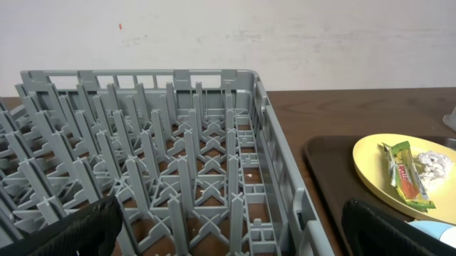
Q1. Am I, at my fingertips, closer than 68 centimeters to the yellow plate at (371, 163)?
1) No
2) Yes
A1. 2

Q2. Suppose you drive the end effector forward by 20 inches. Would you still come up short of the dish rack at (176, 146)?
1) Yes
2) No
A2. 2

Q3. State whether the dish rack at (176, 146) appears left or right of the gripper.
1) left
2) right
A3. 1

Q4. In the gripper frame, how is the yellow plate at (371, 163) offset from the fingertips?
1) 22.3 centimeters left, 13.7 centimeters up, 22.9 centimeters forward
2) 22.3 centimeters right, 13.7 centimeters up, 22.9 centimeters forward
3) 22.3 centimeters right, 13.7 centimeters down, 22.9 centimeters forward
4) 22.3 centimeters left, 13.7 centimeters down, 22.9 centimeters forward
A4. 3

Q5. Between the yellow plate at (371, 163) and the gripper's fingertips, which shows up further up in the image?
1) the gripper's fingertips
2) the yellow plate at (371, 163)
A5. 2

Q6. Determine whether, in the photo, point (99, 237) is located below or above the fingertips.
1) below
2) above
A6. 1

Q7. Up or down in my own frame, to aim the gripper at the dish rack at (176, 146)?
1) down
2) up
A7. 1

